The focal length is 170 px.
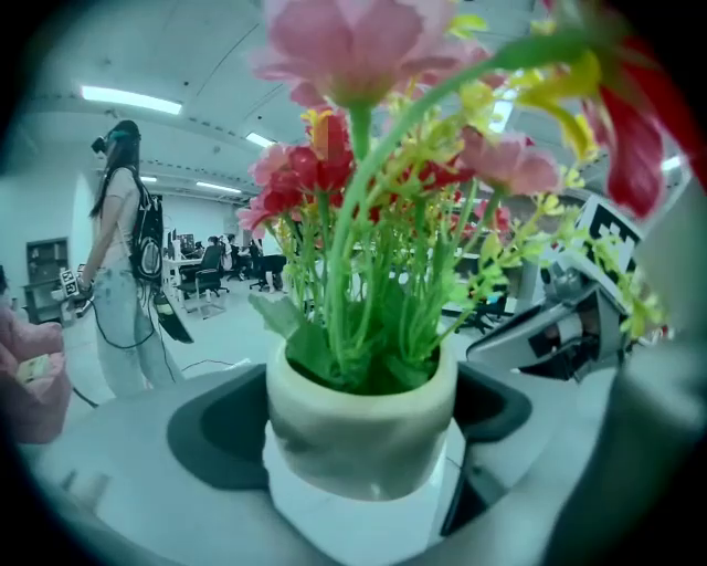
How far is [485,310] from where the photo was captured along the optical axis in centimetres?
169.0

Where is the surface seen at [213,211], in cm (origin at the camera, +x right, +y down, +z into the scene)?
(-454.8, -223.2, 398.4)

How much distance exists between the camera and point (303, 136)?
86.70 inches

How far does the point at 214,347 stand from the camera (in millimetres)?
1235

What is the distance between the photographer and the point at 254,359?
1.204m

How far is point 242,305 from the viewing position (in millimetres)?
2378

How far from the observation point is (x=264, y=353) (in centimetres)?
132.2

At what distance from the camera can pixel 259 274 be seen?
333.5 cm

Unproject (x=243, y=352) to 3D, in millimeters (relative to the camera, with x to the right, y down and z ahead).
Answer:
(-1053, 628, 1272)

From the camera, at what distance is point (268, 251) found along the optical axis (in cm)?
333.3

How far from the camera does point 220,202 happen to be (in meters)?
4.124

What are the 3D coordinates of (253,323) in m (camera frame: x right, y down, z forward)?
(-1.323, 0.504, 1.849)
